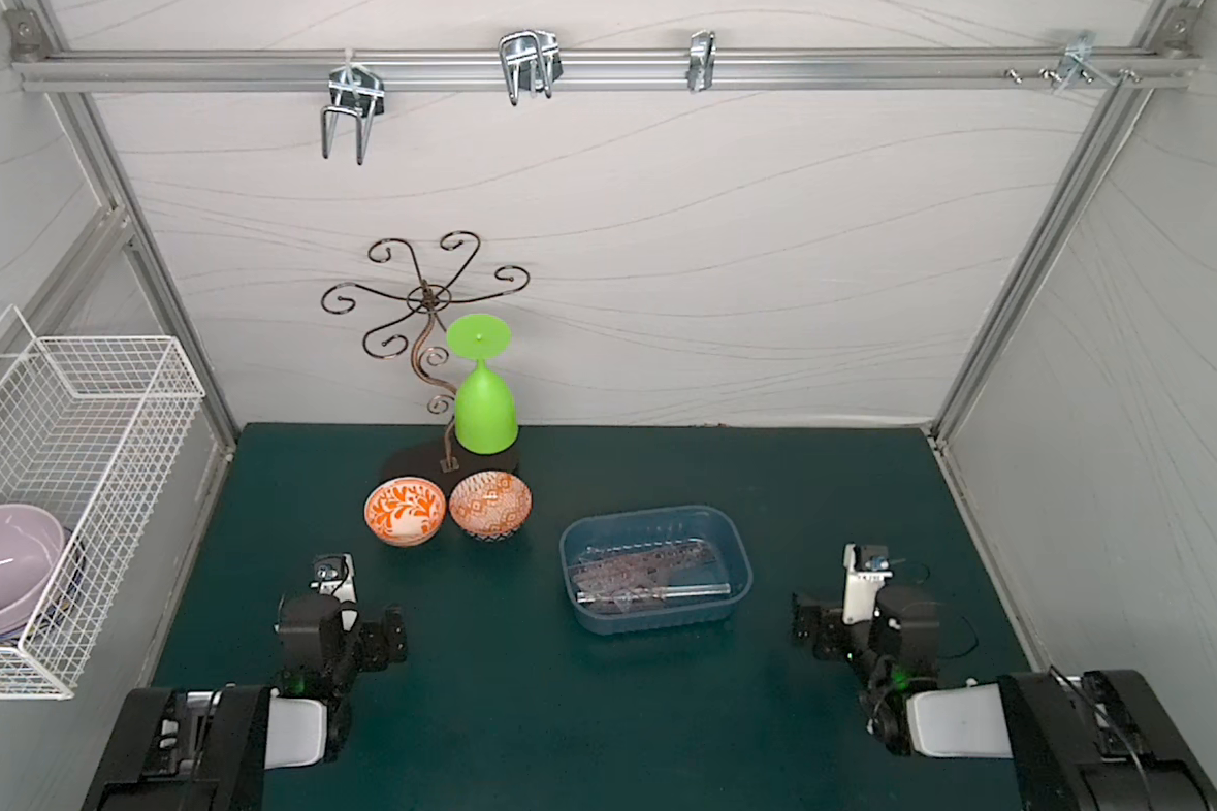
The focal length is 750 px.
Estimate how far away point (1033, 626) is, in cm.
106.6
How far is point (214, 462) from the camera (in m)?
1.24
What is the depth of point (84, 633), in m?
0.62
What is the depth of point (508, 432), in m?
0.98
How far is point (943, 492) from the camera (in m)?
1.16
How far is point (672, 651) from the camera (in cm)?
100.6
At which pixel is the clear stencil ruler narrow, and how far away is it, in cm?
(600, 566), 105.0 cm
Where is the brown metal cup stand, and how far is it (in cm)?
(385, 345), 87.3 cm
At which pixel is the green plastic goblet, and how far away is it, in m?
(485, 423), 0.955 m
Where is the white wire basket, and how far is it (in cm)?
(58, 454), 77.1 cm
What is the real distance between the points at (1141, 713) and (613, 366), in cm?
82.7
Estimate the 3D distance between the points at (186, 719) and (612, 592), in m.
0.59
